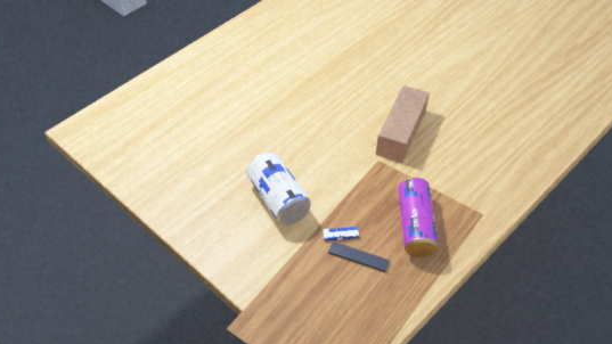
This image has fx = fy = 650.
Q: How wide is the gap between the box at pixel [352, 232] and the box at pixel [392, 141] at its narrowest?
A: 6.8 inches
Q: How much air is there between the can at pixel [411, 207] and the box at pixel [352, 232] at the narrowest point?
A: 2.8 inches
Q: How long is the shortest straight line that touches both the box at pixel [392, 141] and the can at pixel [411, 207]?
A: 2.9 inches
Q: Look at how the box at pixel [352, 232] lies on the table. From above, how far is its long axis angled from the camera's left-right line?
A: 7°
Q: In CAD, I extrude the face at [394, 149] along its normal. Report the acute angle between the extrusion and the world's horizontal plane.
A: 0°
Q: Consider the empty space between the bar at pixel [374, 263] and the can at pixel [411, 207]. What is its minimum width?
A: 1.1 inches
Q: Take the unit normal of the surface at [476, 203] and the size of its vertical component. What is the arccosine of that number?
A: 0°
